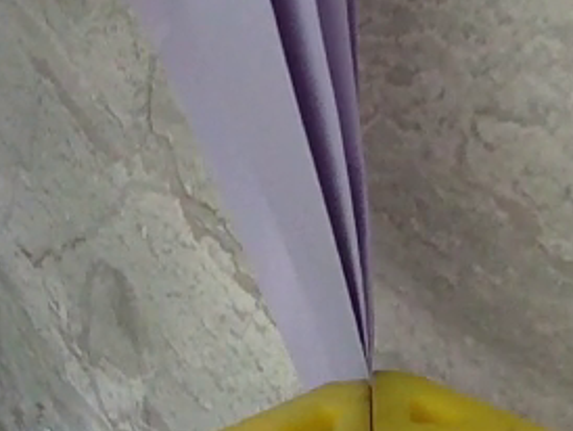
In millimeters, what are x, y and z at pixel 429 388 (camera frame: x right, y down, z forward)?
(15, 18, 87)

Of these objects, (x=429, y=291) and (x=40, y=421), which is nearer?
(x=429, y=291)

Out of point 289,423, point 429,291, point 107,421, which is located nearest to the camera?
point 289,423

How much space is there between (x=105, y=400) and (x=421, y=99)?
143mm

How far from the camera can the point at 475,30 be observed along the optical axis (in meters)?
0.107

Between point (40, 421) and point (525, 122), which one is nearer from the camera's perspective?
point (525, 122)

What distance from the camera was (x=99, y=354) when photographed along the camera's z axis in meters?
0.224

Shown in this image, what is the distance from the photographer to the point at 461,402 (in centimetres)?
8.4

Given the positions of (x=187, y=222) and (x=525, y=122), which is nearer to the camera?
(x=525, y=122)

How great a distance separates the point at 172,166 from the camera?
175mm

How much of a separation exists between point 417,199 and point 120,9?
8.9cm

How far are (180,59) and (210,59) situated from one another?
0.071 feet

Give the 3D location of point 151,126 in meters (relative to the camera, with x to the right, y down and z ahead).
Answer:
(-0.029, -0.019, 0.178)

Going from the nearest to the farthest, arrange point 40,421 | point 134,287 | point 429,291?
point 429,291, point 134,287, point 40,421

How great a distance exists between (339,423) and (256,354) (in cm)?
8.4

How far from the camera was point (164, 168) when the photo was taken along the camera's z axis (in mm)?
177

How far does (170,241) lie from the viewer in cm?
18.2

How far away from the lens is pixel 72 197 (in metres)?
0.216

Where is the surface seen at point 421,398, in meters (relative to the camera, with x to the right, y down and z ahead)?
(0.014, 0.019, 0.086)

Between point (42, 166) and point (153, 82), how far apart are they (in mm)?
66

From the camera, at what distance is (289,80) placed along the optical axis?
10.4 cm

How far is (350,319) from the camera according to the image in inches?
4.11
